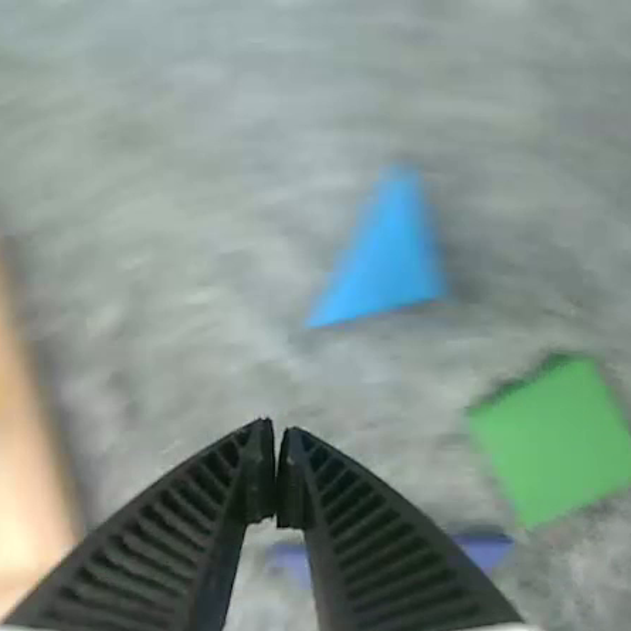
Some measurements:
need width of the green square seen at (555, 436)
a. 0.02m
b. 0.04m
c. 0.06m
b
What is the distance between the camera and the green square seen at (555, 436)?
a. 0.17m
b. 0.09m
a
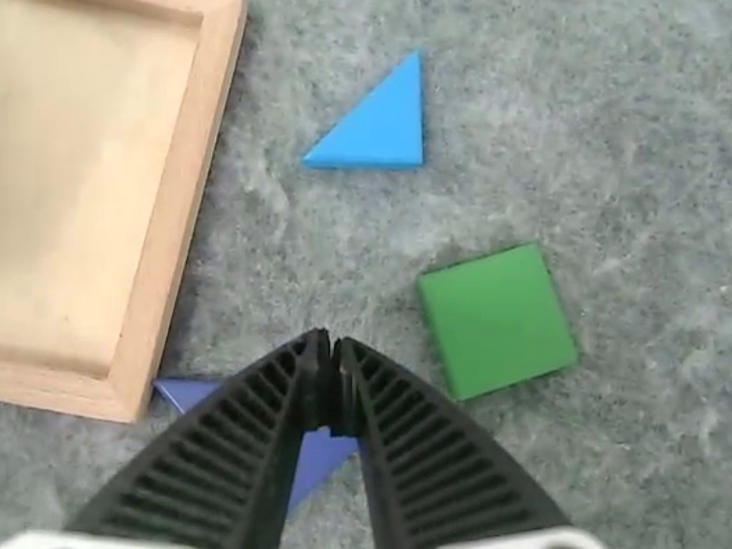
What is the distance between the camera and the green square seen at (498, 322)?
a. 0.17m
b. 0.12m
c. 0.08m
a
